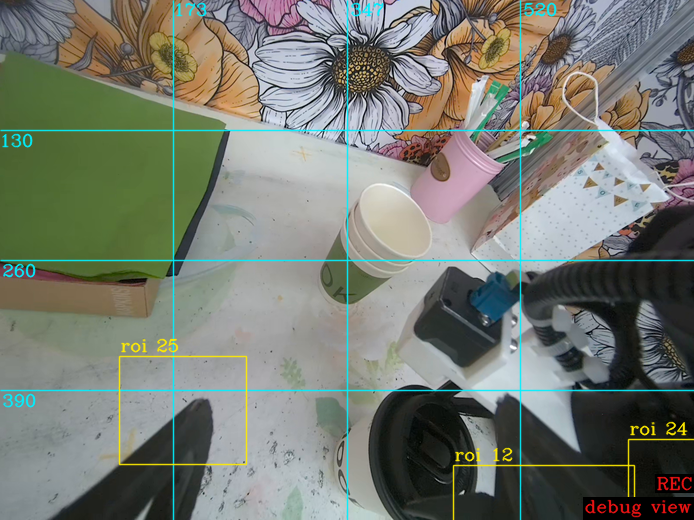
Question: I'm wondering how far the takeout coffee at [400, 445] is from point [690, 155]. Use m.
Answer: Looks like 0.784 m.

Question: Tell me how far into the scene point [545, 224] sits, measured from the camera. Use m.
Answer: The depth is 0.491 m.

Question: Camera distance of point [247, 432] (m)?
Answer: About 0.274 m from the camera.

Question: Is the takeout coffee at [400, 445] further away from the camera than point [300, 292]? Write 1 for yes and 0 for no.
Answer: 0

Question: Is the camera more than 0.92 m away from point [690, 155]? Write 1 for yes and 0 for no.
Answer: 0

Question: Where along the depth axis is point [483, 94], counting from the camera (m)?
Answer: That's 0.467 m.

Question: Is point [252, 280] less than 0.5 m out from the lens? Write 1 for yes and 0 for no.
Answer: 1

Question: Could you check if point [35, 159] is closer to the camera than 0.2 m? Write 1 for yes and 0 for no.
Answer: 0

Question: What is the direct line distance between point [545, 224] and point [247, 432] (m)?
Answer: The distance is about 0.525 m.

